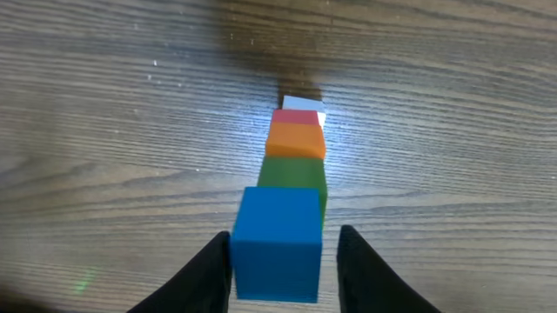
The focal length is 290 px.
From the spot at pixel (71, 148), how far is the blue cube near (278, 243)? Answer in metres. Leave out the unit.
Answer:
0.212
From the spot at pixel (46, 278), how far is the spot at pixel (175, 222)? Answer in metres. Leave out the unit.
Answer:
0.166
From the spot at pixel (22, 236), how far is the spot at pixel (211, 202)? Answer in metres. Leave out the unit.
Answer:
0.186
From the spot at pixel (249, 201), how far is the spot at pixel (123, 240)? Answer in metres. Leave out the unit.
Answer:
0.220
